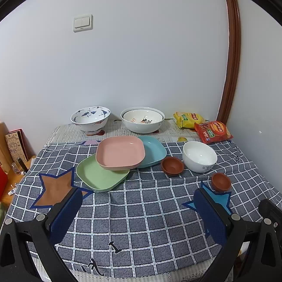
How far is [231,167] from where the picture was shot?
1.310ft

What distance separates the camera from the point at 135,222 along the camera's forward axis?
0.868 feet

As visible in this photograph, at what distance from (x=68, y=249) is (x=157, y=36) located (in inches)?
32.75

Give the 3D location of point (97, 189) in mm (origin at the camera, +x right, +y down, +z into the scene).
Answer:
(-108, 120, 304)

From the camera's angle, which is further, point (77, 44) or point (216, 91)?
point (216, 91)

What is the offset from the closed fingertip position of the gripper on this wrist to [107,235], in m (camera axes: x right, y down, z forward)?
(-0.069, 0.159, 0.103)

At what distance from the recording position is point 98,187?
0.337m

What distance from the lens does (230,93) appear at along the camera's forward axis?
654mm

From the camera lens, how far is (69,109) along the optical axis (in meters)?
0.612

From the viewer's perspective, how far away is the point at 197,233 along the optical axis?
0.781 feet

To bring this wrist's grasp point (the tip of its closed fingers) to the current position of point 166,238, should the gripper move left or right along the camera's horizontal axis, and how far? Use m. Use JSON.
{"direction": "right", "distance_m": 0.060}

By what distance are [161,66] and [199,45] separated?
0.265 metres

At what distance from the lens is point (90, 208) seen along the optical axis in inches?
11.27

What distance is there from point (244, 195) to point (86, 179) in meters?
0.509

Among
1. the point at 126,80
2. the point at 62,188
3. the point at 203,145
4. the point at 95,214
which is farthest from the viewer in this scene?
the point at 126,80

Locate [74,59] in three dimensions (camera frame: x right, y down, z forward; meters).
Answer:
(-0.307, -0.391, 0.488)

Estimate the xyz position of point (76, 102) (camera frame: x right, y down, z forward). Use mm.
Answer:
(-325, -201, 603)

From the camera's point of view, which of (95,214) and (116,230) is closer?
(116,230)

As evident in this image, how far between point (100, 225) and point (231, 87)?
91.1 centimetres

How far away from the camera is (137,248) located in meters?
0.210

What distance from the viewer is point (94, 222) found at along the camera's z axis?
0.252 meters

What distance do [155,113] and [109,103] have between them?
9.28 inches

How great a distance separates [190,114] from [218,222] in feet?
2.207

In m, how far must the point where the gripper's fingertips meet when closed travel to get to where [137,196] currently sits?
0.222

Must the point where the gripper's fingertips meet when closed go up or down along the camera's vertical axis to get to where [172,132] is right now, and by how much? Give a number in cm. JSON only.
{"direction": "up", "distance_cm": 8.4}

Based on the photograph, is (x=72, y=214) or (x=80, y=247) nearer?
(x=72, y=214)

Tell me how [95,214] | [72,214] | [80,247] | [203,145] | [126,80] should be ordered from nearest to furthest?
[72,214]
[80,247]
[95,214]
[203,145]
[126,80]
